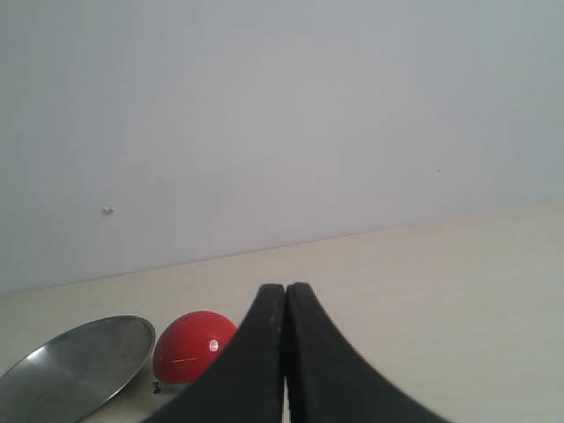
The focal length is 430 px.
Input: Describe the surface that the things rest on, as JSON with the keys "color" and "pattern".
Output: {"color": "light beige", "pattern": "plain"}
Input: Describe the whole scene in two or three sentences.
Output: A pale, mostly empty surface stretches back to a plain light grey wall. At the lower left are a round, dark grey metallic-looking object and a shiny red dome. Dark pointed gripper fingers reach up from the bottom edge near the middle.
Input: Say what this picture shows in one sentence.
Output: A gripper's dark fingers point over a pale surface with a red dome and a grey, dish-like object on the left, in front of a plain light wall.
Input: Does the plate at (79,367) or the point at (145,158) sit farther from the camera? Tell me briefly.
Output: The point at (145,158) is more distant.
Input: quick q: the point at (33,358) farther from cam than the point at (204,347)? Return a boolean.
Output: true
